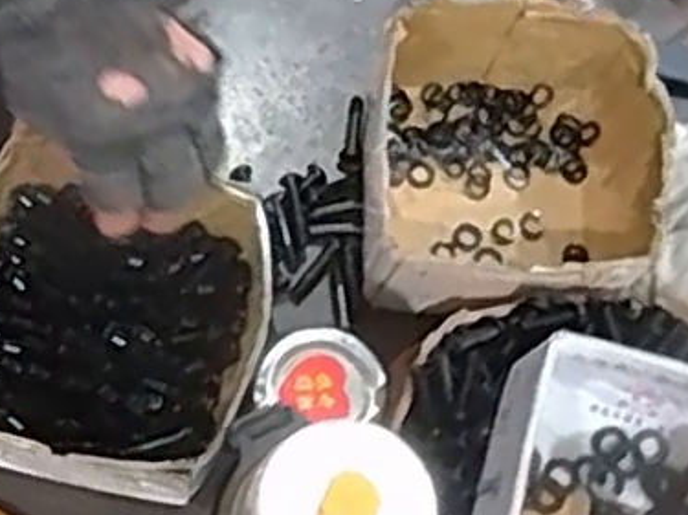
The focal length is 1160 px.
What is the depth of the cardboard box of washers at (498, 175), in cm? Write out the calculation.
Edge pixels: (519, 0), (517, 298)
Actual size ≈ 15.4 cm
Size in pixels = sqrt((519 - 517)^2 + (298 - 0)^2) = 298 px
Distance = focal length * actual size / size in pixels = 1160 * 15.4 / 298 = 59.9 cm
